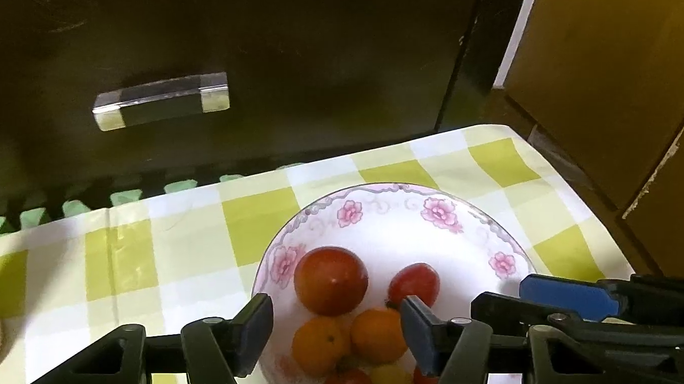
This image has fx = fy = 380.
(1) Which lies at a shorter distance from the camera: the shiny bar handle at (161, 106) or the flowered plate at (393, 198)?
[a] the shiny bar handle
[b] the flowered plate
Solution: [a] the shiny bar handle
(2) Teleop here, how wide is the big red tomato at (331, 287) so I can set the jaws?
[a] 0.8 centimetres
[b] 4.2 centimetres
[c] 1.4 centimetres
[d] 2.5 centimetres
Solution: [b] 4.2 centimetres
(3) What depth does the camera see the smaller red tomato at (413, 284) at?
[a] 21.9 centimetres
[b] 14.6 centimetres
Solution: [a] 21.9 centimetres
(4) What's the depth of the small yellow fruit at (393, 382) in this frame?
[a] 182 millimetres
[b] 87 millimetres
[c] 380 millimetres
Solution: [a] 182 millimetres
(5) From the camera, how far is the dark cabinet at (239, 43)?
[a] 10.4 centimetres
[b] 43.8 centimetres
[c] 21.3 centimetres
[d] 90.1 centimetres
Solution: [c] 21.3 centimetres
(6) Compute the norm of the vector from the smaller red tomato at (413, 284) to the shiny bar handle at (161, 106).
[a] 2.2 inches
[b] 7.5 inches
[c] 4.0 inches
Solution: [b] 7.5 inches
